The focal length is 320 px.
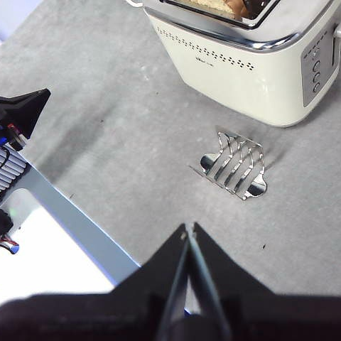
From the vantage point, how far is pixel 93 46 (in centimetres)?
73.7

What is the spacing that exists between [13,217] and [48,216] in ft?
0.271

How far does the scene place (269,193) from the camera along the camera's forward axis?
44.6 centimetres

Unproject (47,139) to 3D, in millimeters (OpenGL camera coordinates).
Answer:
(-248, 63, -668)

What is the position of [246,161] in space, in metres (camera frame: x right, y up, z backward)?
(0.116, 0.013, -0.478)

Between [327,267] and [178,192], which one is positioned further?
[178,192]

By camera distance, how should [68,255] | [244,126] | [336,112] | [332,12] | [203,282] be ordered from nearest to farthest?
[203,282]
[332,12]
[336,112]
[244,126]
[68,255]

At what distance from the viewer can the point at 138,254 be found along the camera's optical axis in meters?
0.487

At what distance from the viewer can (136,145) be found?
57.3 cm

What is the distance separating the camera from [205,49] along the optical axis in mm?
402

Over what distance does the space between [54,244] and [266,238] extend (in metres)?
0.352

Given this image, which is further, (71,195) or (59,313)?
(71,195)

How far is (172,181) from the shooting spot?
0.516 meters

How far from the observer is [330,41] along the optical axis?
0.371 m

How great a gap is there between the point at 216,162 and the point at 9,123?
0.327 m

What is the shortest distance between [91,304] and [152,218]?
1.474ft

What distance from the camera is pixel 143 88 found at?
2.051ft
